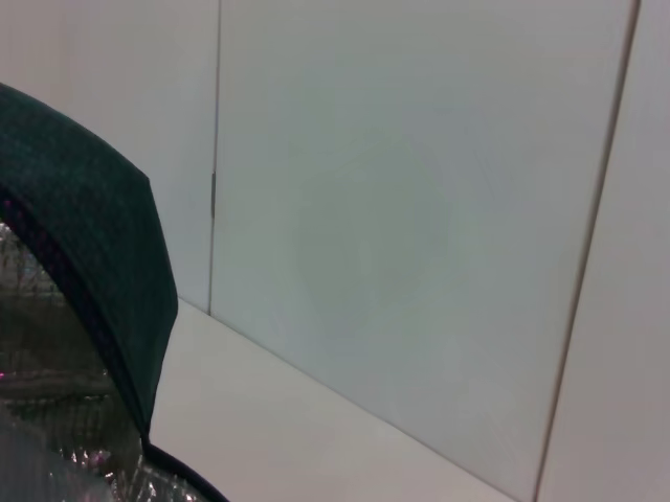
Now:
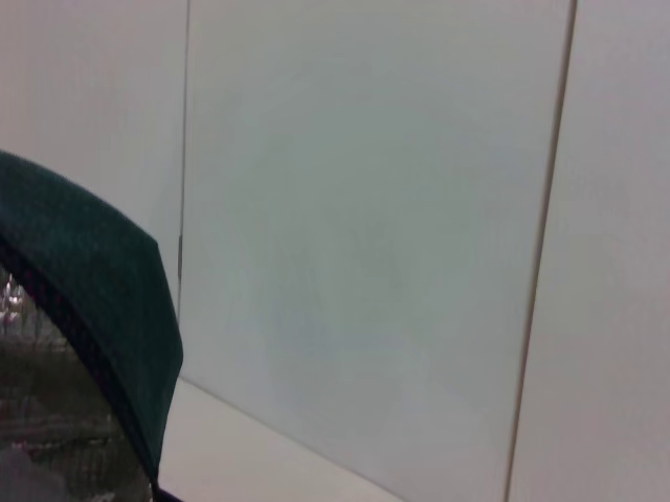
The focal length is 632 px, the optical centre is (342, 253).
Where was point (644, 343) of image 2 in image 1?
out of view
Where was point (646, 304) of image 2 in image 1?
out of view
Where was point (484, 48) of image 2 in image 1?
out of view
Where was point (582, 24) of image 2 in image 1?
out of view
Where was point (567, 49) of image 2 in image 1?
out of view
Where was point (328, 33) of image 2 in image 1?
out of view
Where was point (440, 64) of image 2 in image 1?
out of view
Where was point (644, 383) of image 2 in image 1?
out of view
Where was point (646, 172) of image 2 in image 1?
out of view
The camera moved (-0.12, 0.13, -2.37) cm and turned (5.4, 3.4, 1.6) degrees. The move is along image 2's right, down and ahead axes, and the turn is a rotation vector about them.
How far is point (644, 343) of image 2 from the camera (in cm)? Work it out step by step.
In image 1: out of view, so can't triangulate
Depth ≈ 32.9 cm
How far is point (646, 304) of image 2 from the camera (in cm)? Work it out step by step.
In image 1: out of view, so can't triangulate
Depth ≈ 32.6 cm
